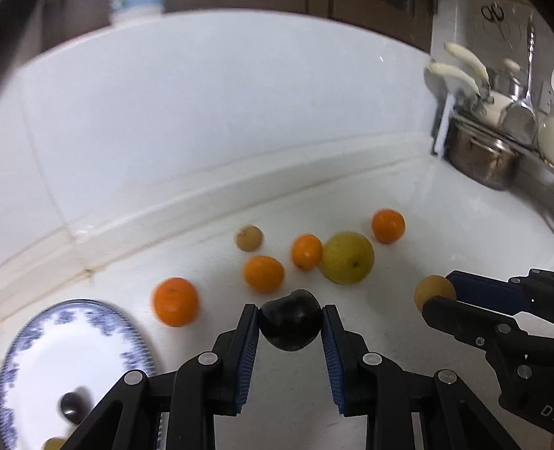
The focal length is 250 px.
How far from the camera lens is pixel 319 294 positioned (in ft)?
0.709

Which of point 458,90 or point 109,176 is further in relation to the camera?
point 458,90

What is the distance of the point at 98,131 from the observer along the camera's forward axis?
0.186 metres

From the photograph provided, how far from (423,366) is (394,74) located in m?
0.429

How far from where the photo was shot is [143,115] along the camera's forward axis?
207 mm

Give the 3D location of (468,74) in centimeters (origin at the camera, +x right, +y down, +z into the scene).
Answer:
(43.0, -36.5, 37.9)

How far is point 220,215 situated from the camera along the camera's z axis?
306 mm

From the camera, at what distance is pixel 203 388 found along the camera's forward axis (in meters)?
0.061

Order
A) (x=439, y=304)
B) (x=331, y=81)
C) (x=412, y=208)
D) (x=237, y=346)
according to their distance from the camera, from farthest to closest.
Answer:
1. (x=412, y=208)
2. (x=331, y=81)
3. (x=439, y=304)
4. (x=237, y=346)

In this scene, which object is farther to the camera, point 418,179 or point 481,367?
point 418,179

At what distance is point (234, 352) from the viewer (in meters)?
0.080

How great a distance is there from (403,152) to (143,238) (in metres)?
0.476

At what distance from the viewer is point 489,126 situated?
372mm

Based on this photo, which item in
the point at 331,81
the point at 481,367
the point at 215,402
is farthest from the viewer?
the point at 331,81

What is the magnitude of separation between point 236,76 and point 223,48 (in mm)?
37

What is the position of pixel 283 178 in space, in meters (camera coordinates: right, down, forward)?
(0.008, -0.062, 0.331)

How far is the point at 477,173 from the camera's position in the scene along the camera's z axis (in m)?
0.418

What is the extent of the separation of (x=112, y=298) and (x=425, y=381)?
26.2 cm

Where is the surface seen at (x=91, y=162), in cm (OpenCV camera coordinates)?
(-18.4, -6.7, 19.6)

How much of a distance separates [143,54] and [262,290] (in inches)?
9.70

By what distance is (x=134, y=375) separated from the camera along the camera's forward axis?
0.065 metres

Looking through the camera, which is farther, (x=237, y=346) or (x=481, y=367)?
(x=481, y=367)

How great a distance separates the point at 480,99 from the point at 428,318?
0.551 m
